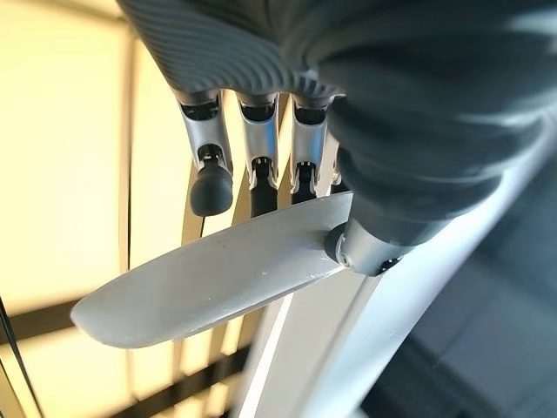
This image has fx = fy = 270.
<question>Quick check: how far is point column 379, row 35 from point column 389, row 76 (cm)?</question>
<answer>0.7</answer>
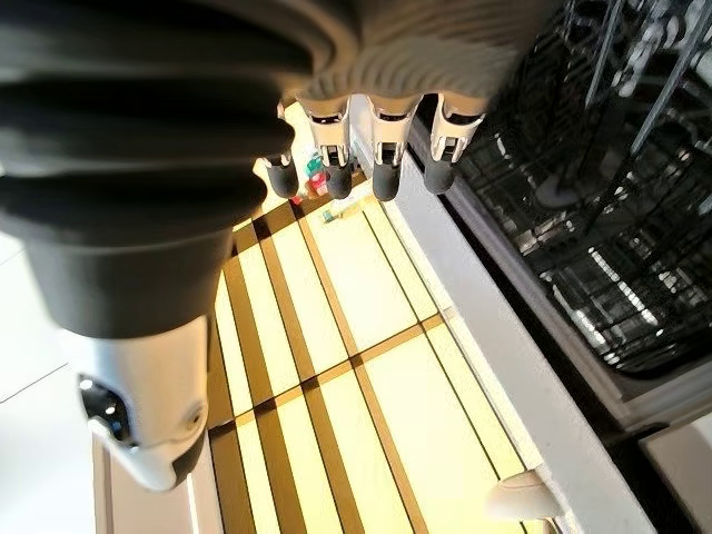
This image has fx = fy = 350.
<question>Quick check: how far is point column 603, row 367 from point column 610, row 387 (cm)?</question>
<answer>1.3</answer>
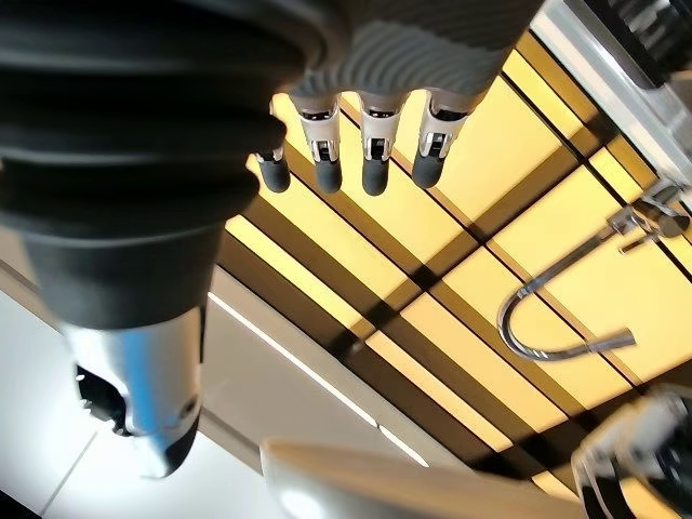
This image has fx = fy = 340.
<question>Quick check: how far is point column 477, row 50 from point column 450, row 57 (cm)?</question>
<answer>0.6</answer>
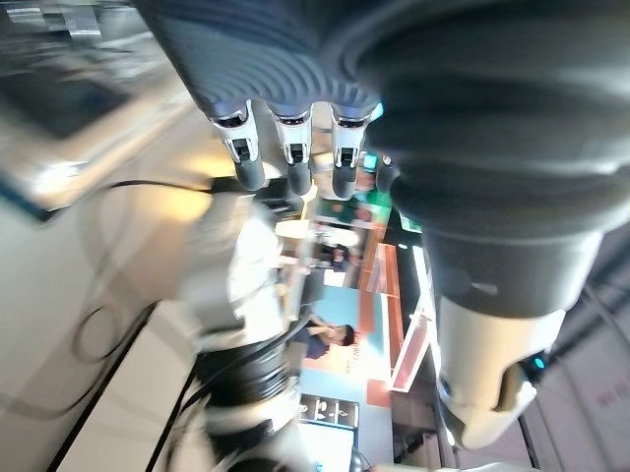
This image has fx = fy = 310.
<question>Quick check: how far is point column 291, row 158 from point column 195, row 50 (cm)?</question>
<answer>10.2</answer>
